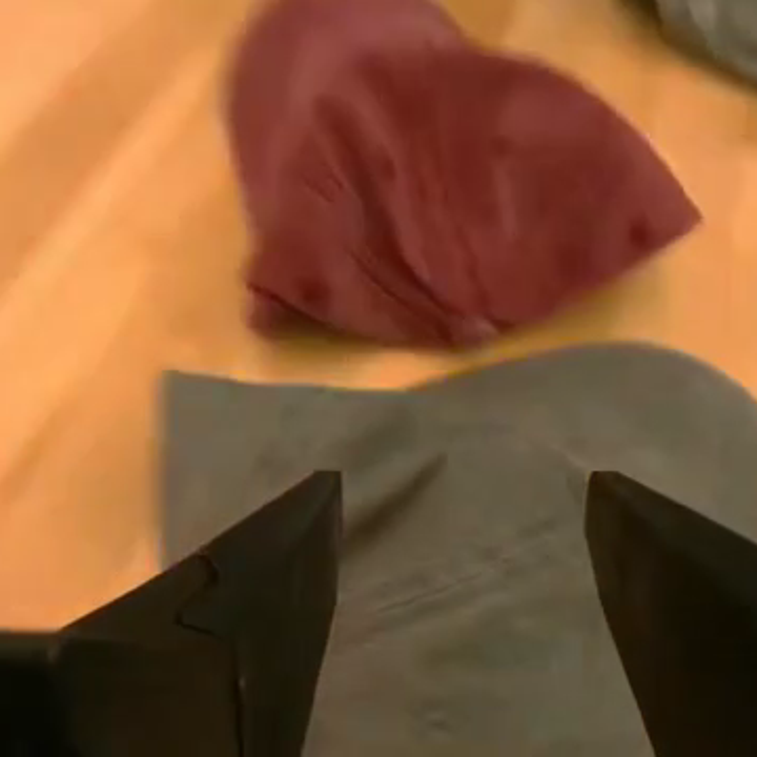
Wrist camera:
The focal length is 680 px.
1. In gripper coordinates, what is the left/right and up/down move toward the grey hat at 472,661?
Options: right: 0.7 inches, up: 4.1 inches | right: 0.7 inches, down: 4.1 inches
right: 0.7 inches, down: 4.1 inches
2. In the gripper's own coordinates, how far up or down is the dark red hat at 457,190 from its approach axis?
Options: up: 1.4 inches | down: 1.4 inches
up: 1.4 inches
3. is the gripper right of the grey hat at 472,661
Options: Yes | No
No
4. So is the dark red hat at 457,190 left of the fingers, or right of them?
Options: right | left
right
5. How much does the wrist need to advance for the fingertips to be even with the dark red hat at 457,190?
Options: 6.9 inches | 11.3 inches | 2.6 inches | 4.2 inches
6.9 inches
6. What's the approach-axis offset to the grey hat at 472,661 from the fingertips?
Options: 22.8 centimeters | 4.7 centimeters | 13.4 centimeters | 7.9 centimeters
7.9 centimeters
